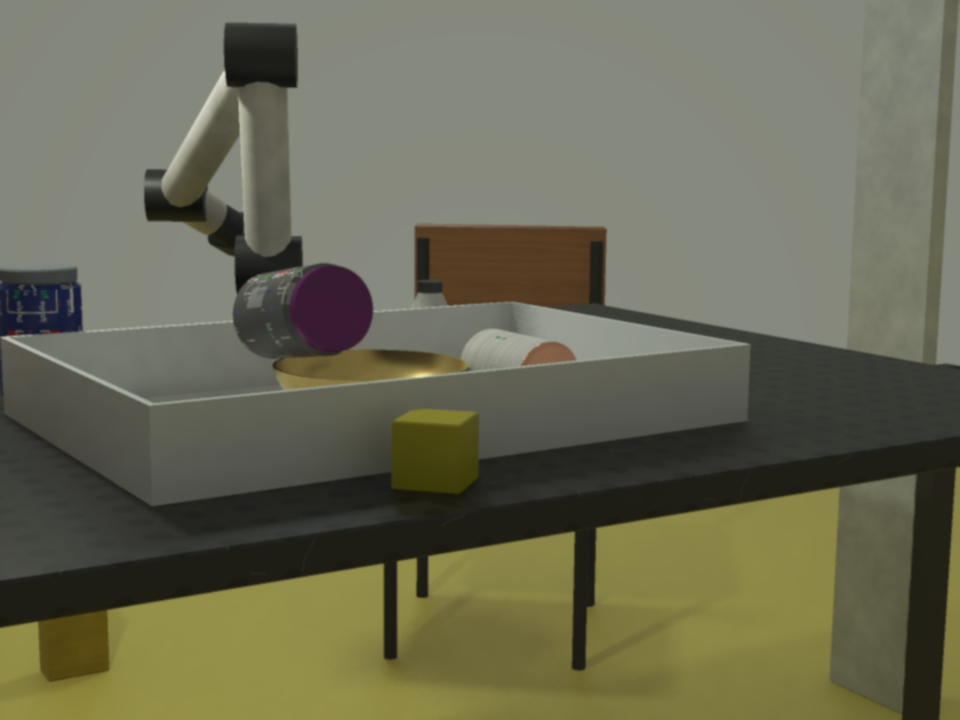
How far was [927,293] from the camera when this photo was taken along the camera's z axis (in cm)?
240.2

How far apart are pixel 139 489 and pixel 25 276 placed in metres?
0.42

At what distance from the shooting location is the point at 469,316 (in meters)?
1.61

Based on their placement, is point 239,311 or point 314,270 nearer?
point 314,270

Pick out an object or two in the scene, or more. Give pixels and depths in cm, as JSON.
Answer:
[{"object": "jar", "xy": [303, 312], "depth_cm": 122.8}]

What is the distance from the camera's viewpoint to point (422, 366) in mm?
1404

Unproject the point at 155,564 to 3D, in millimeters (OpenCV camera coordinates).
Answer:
(-208, 131, 884)

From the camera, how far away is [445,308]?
1.59 meters

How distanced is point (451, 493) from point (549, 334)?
563 millimetres

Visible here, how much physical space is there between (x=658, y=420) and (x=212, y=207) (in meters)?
0.92

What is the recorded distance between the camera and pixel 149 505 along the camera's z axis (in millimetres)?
1009

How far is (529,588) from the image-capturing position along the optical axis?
10.546ft

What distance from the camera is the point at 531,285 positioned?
9.867ft

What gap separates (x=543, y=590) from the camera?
10.502 feet

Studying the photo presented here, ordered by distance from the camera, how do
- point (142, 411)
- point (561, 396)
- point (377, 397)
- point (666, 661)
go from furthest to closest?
point (666, 661) → point (561, 396) → point (377, 397) → point (142, 411)

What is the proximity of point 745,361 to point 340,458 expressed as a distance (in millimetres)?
441

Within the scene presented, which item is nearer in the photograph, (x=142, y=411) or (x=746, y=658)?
(x=142, y=411)

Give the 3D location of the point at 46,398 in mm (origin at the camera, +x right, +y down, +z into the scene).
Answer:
(-381, 34, 1211)
